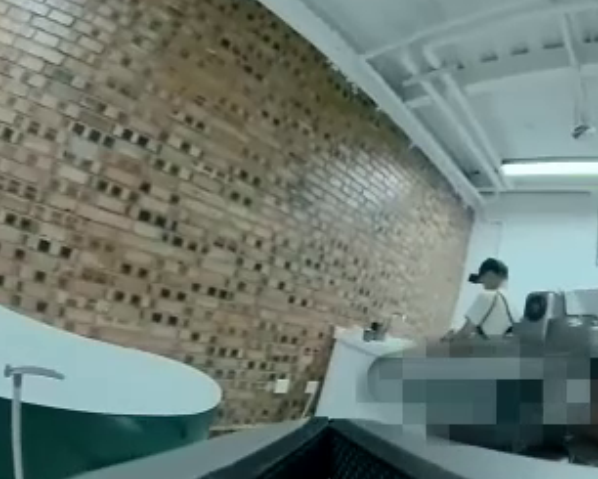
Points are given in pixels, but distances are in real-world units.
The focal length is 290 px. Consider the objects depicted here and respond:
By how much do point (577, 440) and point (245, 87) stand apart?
169.3 centimetres

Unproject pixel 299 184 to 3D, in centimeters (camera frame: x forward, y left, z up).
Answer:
(168.7, -0.4, 31.5)

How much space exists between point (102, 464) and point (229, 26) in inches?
74.87

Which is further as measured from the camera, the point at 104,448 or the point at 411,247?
the point at 411,247

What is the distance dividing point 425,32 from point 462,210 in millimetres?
1994

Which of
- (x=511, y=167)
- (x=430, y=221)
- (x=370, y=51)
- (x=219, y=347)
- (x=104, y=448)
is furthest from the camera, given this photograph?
(x=430, y=221)

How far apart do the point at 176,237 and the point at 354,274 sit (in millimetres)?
1177

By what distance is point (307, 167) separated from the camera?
5.618 feet

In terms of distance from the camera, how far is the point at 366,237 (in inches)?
79.78

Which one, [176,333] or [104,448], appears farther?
[176,333]

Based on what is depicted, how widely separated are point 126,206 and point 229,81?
789mm

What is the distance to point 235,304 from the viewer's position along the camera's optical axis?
147.7 cm

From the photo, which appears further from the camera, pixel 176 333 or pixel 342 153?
pixel 342 153

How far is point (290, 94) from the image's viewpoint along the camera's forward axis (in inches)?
63.85

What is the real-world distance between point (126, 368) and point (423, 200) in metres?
2.41

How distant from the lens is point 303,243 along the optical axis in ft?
5.63

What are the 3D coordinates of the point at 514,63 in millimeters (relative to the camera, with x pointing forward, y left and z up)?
(1525, -1374, 1202)

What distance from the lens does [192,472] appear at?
6.1 cm

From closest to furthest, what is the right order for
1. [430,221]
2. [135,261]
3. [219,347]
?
[135,261]
[219,347]
[430,221]

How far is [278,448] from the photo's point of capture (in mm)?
77

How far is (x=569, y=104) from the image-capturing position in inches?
64.85

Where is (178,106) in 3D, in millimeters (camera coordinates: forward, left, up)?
(1278, 551, 616)

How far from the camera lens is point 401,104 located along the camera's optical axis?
2000 mm
